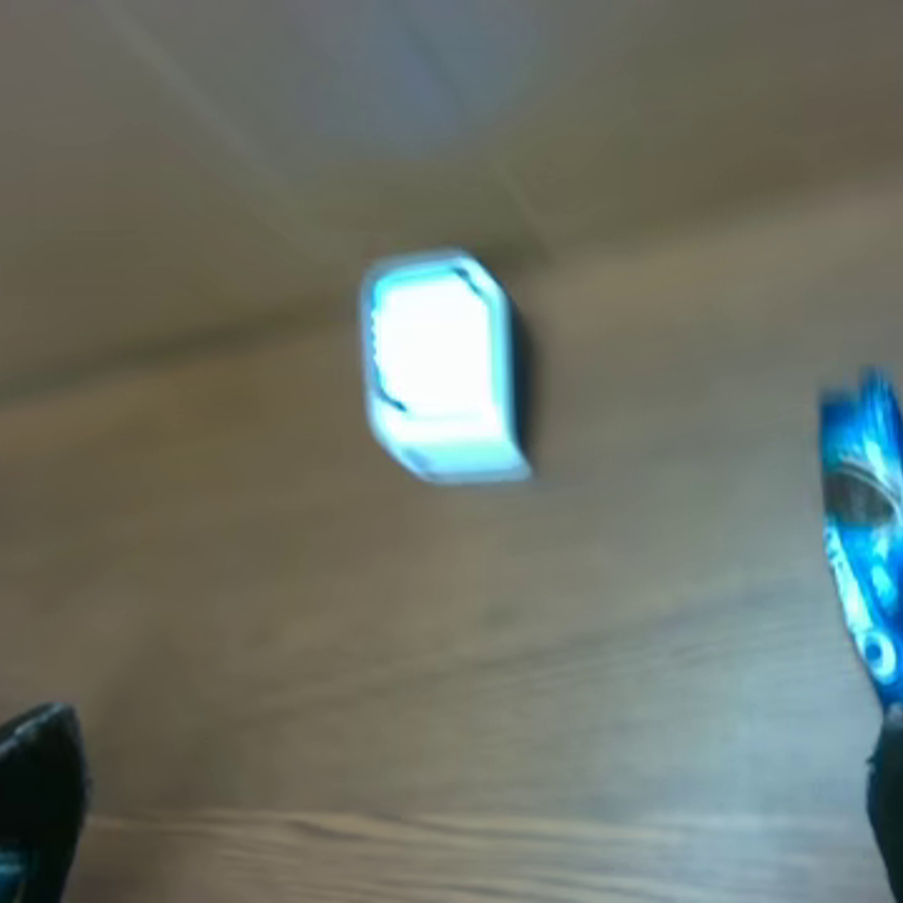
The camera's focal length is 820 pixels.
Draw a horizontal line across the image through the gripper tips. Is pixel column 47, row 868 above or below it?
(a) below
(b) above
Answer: (a)
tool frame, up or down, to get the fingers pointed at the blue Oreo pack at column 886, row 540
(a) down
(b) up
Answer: (a)
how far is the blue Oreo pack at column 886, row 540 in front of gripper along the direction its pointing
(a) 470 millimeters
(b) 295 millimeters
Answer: (b)
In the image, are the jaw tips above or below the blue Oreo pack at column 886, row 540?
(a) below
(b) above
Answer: (a)
